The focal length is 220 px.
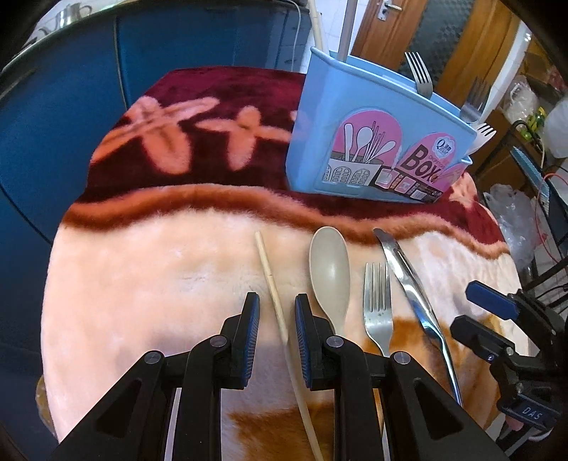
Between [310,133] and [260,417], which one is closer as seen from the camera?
[260,417]

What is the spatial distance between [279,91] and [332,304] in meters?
0.298

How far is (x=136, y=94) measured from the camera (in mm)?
384

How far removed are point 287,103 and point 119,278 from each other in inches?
10.69

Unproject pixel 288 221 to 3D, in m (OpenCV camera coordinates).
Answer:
(0.006, -0.015, 0.153)

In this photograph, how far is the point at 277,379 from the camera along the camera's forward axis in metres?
0.104

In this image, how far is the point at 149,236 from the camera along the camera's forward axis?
129 millimetres

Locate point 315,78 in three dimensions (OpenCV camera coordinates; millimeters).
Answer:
(24, -110, 115)

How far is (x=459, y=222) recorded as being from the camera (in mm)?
201

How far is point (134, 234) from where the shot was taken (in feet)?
0.417

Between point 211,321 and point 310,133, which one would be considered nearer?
point 211,321

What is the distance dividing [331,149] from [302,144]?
0.026 m

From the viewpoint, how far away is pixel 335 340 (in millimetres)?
78

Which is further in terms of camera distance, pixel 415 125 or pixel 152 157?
pixel 152 157

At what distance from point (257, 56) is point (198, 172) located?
0.945 m

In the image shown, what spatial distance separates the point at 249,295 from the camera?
0.372 feet

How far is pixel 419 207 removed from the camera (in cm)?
19.6

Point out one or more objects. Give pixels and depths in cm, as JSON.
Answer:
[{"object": "knife", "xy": [408, 283], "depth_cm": 14.5}, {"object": "plush blanket", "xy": [141, 283], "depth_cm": 11.4}, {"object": "fork", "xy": [378, 301], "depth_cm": 13.5}, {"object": "blue utensil box", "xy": [373, 141], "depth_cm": 13.0}, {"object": "wooden chopstick", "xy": [269, 277], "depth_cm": 13.0}, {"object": "beige spoon", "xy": [329, 269], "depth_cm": 13.0}]
